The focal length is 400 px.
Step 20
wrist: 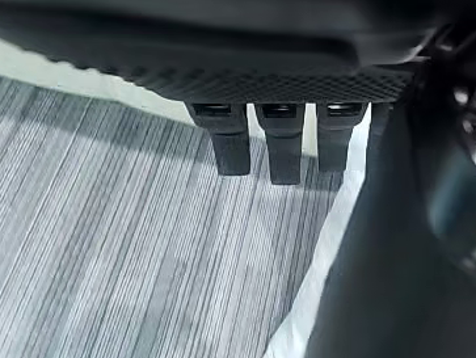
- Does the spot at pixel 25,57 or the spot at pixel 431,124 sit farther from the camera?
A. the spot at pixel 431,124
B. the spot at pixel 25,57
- B
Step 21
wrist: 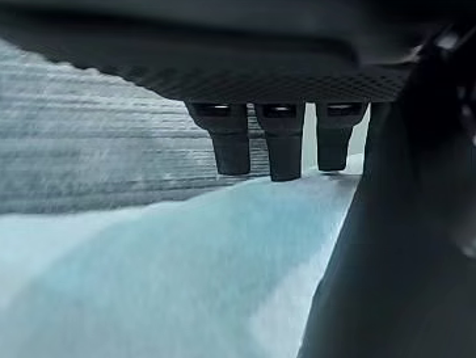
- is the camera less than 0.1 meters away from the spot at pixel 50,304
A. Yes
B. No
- B
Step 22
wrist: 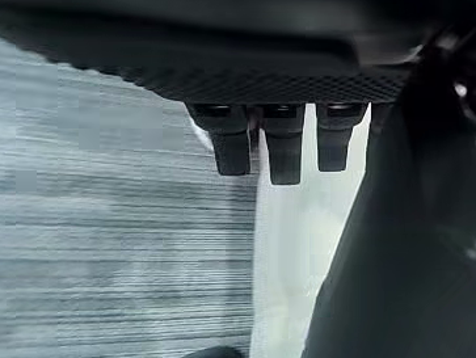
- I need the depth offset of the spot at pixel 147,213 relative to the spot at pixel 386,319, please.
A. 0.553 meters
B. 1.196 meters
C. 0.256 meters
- A
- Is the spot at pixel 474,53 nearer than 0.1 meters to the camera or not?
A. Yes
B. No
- A
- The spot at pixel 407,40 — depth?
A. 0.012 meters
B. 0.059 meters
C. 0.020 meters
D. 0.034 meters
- B
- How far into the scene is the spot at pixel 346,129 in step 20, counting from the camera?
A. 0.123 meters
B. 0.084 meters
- A
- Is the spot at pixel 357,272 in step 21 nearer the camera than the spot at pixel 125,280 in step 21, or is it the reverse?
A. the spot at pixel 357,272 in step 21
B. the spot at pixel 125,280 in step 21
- A
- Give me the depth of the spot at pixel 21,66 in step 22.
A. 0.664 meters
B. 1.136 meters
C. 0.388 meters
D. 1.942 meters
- A
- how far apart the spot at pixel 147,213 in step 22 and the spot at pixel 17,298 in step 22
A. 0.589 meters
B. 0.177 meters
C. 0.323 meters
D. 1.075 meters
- B
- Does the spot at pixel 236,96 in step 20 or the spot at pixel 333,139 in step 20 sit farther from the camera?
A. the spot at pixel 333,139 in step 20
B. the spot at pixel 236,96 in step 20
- A
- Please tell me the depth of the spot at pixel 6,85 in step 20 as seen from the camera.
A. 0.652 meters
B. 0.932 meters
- A
